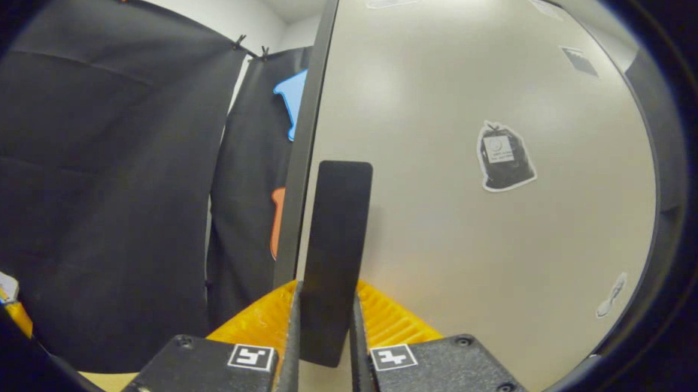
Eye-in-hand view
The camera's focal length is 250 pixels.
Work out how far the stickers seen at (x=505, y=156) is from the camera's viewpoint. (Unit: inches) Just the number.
5.5
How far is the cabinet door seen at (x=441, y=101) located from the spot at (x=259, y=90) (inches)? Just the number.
37.1
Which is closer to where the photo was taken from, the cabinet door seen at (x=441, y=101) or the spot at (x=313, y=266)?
spot at (x=313, y=266)
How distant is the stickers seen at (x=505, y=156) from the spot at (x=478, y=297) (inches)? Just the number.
4.2
